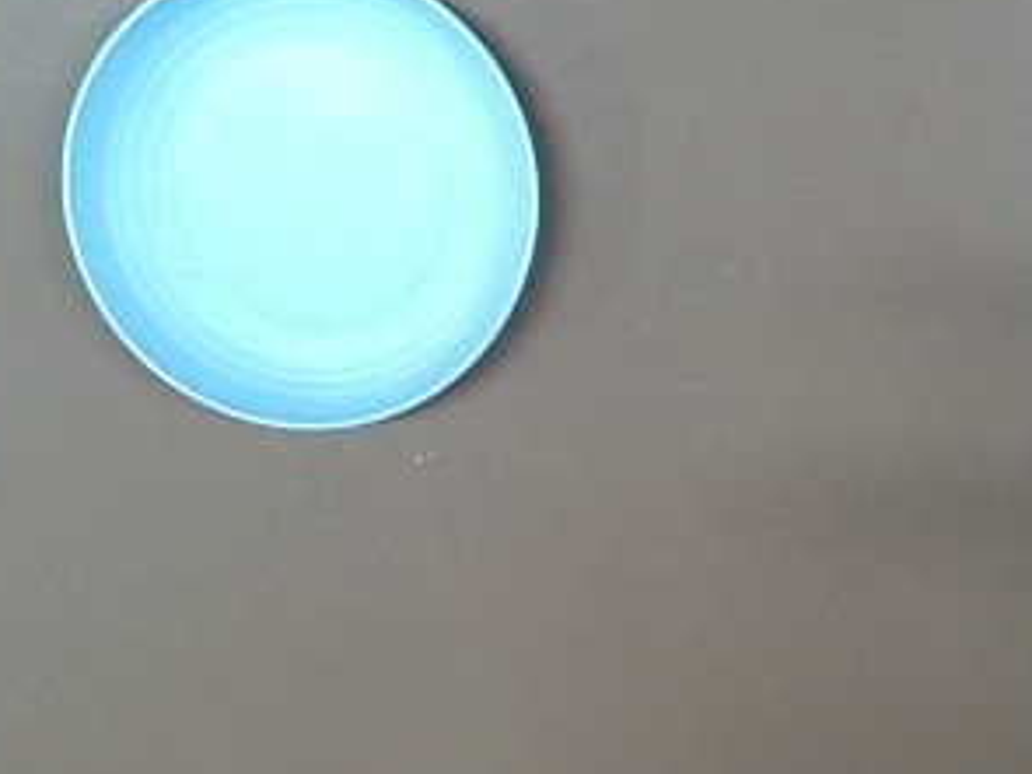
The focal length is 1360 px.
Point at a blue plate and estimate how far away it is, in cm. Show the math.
Pixel: (302, 173)
Edge pixels: (64, 190), (536, 190)
Apparent span = 536 − 64 = 472 px
True span ≈ 19.8 cm
Depth = focal length × true span ÷ apparent span = 1360 × 19.8 ÷ 472 = 57.1 cm
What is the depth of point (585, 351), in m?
0.605
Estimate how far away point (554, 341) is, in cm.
60.3
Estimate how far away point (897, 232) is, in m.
0.596
